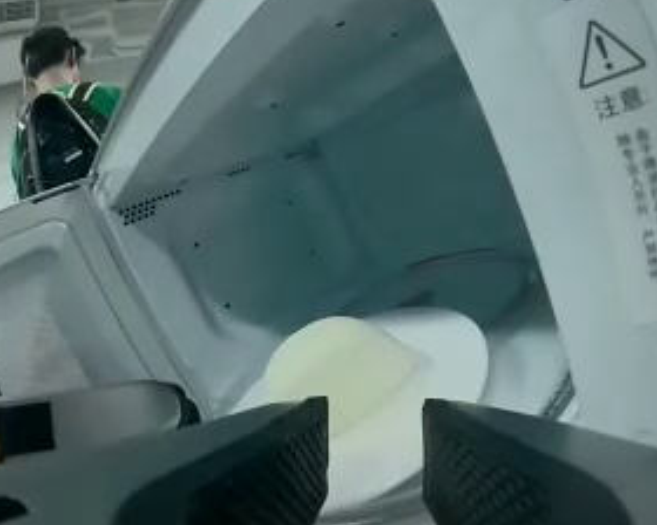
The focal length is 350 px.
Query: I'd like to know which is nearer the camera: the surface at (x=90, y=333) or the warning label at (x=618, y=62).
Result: The warning label at (x=618, y=62) is the nearer one.
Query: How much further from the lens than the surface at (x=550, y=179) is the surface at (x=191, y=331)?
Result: Roughly 223 millimetres farther from the camera.
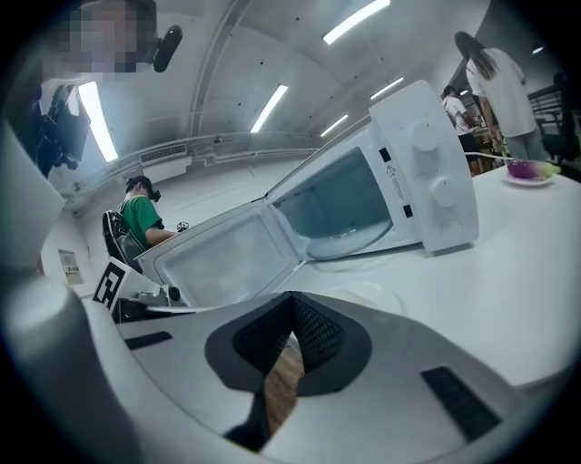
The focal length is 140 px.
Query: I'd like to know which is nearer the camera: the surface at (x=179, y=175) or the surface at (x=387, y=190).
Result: The surface at (x=387, y=190) is the nearer one.
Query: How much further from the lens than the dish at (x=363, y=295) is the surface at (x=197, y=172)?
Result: Roughly 2472 millimetres farther from the camera.
